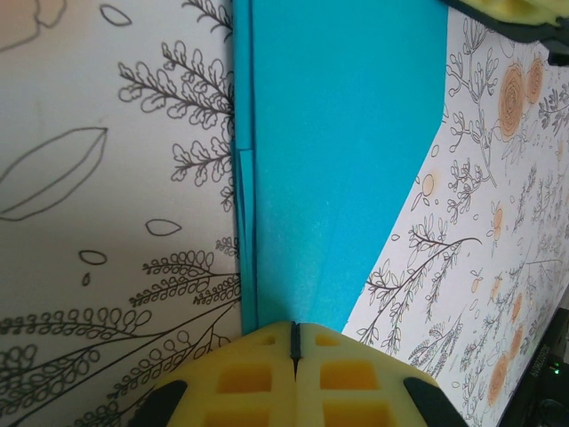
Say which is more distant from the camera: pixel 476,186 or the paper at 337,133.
pixel 476,186
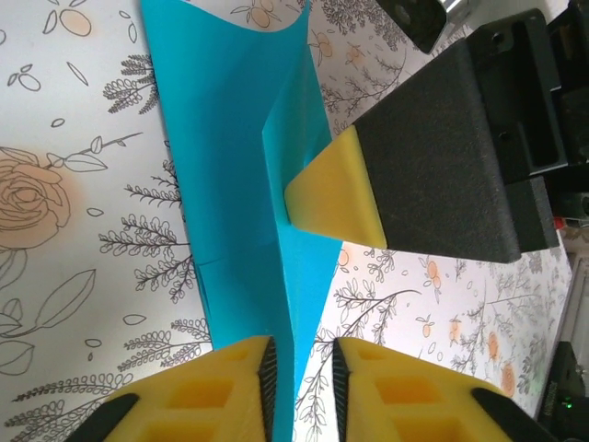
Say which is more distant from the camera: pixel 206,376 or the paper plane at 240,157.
paper plane at 240,157
